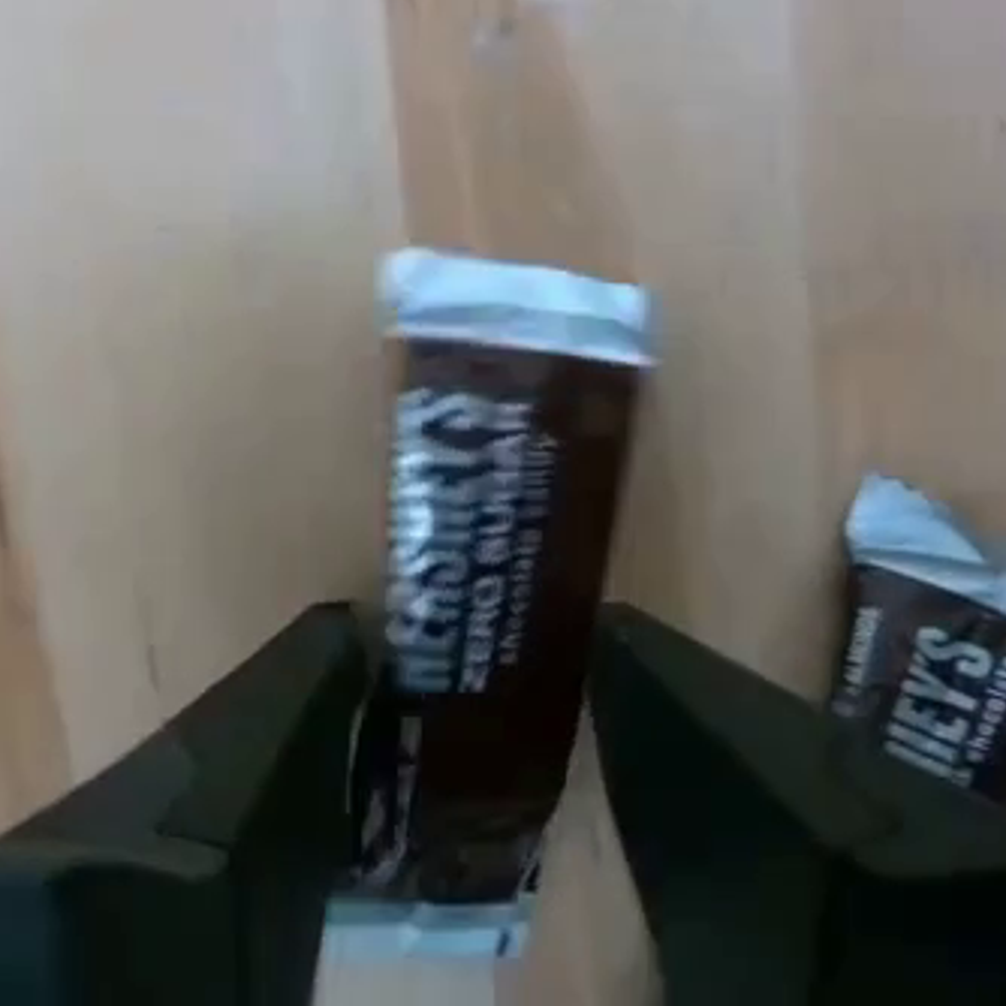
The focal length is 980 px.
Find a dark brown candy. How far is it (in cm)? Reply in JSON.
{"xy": [486, 631], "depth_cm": 8.9}
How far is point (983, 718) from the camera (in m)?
0.101
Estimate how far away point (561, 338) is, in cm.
8.5
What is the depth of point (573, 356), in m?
0.084
